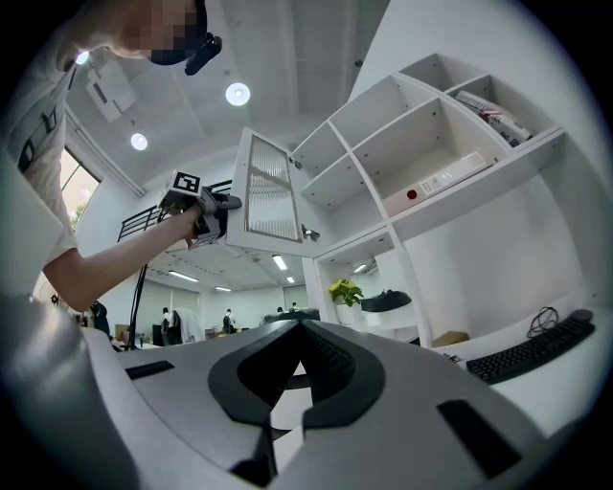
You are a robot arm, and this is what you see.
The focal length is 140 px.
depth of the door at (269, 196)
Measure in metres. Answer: approx. 0.494 m
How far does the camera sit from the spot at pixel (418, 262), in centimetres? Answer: approx. 98.0 cm
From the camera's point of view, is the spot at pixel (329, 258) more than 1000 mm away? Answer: no
